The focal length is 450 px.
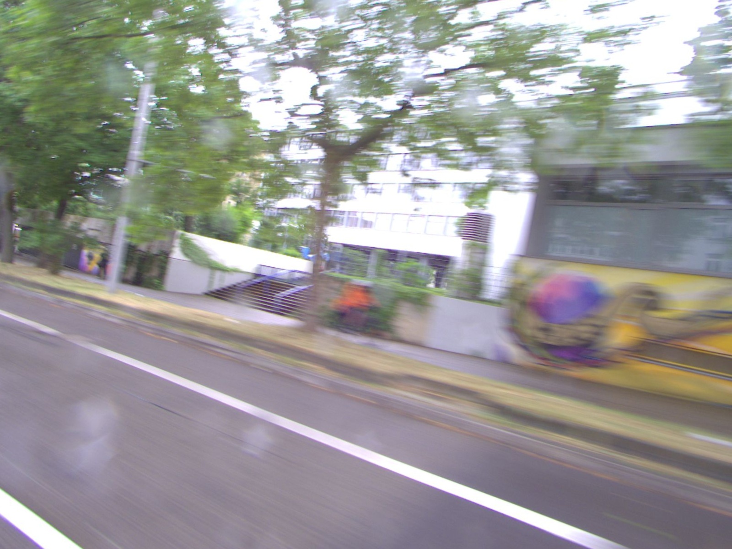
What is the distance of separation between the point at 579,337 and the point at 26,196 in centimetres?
2781

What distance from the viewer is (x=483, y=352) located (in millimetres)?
14128

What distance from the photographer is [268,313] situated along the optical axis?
70.4 feet

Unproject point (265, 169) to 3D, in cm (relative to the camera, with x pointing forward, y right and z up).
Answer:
(1198, -269, 269)

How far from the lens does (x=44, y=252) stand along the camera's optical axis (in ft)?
54.5

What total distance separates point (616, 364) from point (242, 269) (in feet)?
71.6

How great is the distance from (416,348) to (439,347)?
1664 mm

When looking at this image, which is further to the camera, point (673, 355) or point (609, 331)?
point (609, 331)

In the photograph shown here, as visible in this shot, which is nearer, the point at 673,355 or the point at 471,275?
the point at 673,355

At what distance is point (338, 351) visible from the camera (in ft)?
27.3

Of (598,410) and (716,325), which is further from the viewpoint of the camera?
(716,325)

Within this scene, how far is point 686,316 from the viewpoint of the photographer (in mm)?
10838

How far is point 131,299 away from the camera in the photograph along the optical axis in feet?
42.2

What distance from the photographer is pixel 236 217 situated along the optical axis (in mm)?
27993

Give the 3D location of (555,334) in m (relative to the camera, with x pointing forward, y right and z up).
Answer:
(12.57, 5.22, -1.59)

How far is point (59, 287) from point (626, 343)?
16.0 m

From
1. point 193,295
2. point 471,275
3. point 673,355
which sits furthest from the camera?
point 193,295

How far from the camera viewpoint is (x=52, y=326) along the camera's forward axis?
833 centimetres

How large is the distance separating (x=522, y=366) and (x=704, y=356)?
4.12m

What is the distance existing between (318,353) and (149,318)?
4.93 m

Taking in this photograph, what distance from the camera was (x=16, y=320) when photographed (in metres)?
8.31

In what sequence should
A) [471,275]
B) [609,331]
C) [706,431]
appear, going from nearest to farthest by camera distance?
[706,431]
[609,331]
[471,275]

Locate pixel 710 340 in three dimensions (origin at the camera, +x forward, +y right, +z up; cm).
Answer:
(1048, 783, -145)
